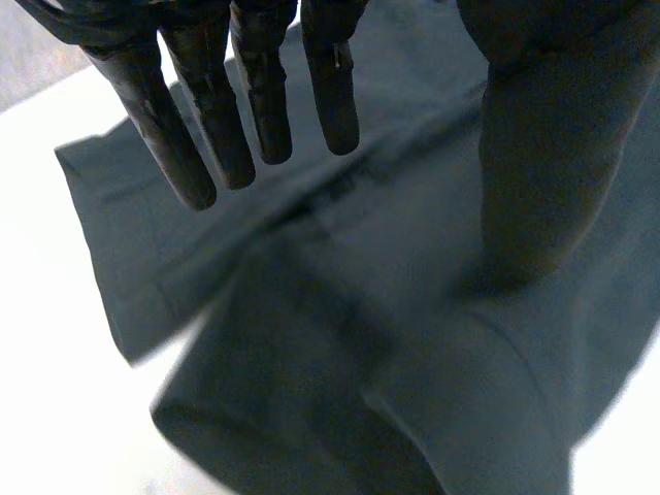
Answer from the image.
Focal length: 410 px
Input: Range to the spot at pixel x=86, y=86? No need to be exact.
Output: 55 cm
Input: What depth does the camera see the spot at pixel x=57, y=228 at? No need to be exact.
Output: 41 cm
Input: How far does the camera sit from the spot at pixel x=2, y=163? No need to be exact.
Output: 47 cm
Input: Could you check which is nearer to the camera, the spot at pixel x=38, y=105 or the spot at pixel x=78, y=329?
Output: The spot at pixel x=78, y=329
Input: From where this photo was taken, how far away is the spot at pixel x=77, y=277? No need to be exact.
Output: 37 cm
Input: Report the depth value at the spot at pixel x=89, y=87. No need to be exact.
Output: 55 cm
